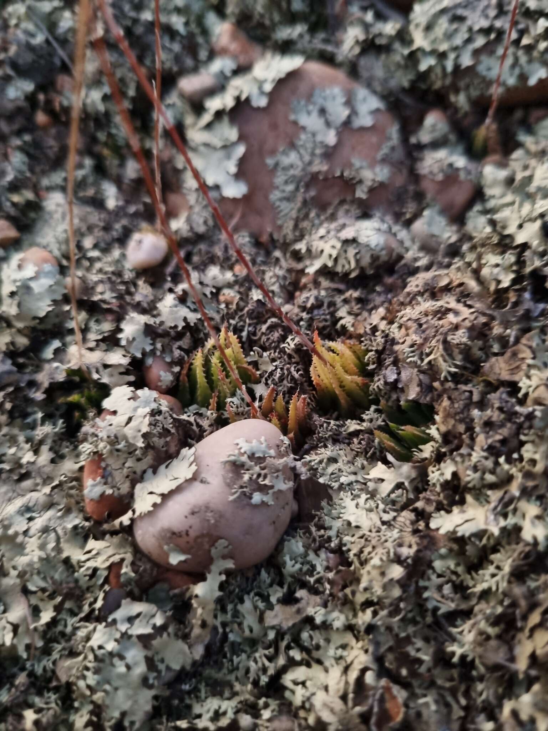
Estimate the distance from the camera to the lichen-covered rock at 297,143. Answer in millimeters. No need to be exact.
Measured from the camera, the lichen-covered rock at 297,143 is 212 mm away.
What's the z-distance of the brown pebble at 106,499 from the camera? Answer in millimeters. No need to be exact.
The z-distance from the camera to the brown pebble at 106,499 is 156 mm.
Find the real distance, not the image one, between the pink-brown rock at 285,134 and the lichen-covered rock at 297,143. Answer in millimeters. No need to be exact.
A string stretched from the pink-brown rock at 285,134 to the lichen-covered rock at 297,143 would measure 5 mm.
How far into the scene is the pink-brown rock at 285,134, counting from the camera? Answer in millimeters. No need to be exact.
Relative to the camera, the pink-brown rock at 285,134 sits at a depth of 212 mm.
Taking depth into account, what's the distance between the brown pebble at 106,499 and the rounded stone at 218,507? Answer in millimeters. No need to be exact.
The real-world distance between the brown pebble at 106,499 and the rounded stone at 218,507 is approximately 29 mm.
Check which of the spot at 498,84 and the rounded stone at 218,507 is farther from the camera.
Given the spot at 498,84 and the rounded stone at 218,507, the farther one from the lens is the spot at 498,84.
